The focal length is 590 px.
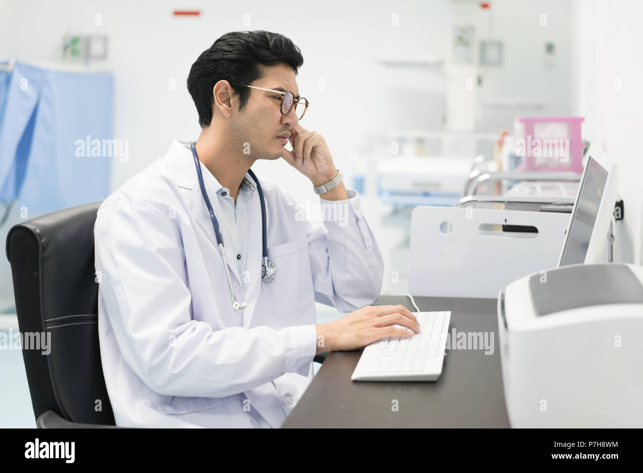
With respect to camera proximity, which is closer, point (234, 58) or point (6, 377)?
point (234, 58)

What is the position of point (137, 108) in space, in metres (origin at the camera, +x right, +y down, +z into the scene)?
(-1.03, -0.72, 3.35)

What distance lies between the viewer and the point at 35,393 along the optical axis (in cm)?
94

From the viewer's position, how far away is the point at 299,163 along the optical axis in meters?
1.44

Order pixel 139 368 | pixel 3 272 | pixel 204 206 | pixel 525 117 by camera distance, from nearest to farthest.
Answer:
1. pixel 139 368
2. pixel 204 206
3. pixel 525 117
4. pixel 3 272

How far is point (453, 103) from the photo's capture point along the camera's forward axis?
3.47m

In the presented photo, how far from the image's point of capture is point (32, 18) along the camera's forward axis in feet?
11.1

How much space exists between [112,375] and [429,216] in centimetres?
84

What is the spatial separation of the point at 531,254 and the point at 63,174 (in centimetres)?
260

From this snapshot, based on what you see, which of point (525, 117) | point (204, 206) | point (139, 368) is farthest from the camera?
point (525, 117)

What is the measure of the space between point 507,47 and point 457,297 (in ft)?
8.57

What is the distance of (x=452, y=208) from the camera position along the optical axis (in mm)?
1460

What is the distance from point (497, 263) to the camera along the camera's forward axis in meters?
1.46

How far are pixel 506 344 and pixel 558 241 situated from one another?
79 cm

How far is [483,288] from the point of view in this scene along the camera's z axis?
1468mm

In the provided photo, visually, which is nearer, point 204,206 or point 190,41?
point 204,206

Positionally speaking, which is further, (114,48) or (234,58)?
(114,48)

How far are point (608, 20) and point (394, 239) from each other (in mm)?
1819

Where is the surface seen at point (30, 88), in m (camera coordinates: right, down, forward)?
(-1.46, -0.75, 2.99)

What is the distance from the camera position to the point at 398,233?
3.49 m

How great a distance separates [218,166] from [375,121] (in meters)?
2.29

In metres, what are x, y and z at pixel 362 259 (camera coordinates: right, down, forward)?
(0.10, 0.05, 1.40)

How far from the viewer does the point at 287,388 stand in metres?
1.20
